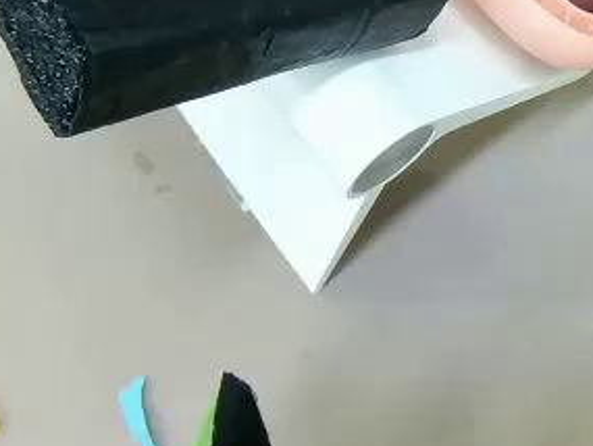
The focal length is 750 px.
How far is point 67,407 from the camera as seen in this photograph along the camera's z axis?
28.0cm

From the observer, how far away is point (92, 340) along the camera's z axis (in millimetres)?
277

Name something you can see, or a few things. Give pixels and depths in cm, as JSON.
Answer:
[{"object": "white stand", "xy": [371, 132], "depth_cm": 15.1}]

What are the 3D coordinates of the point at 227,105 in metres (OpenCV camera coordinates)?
(-0.022, -0.035, 0.228)

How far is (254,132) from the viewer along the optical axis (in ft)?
0.727

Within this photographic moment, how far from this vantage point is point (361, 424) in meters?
0.243

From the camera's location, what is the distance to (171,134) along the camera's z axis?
271mm

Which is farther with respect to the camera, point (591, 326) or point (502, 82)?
point (591, 326)

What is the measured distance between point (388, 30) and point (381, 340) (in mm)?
123

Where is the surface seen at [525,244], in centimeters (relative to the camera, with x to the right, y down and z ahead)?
(7.2, 0.7, 22.9)

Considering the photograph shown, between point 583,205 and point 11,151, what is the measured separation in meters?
0.221

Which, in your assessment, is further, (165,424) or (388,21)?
(165,424)

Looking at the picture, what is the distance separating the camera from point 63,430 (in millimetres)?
281

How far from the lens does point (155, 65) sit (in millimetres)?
108

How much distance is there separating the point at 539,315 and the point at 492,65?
0.094m

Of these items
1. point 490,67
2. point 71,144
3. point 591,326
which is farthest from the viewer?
point 71,144

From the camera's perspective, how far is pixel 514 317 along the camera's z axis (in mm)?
229

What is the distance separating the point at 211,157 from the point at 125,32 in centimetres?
16.1
